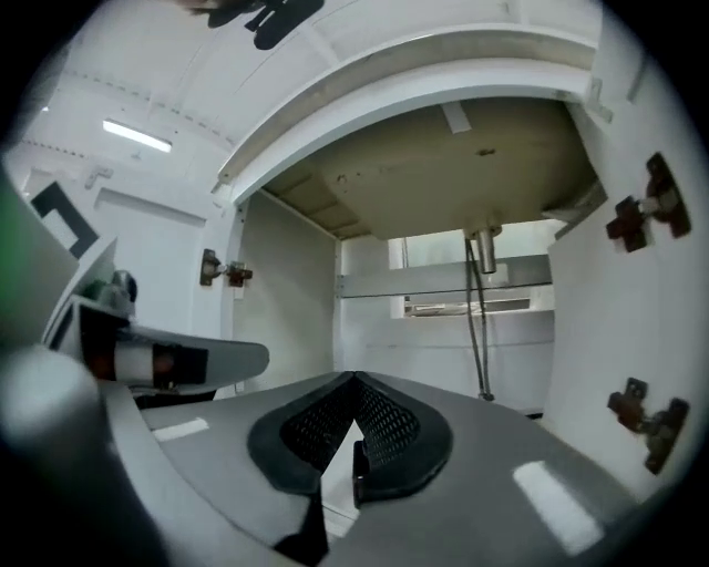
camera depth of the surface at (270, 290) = 0.37 m
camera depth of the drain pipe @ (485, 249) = 0.27 m
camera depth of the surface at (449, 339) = 0.46 m
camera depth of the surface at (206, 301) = 0.22 m
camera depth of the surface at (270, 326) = 0.36 m
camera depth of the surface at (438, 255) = 0.65 m
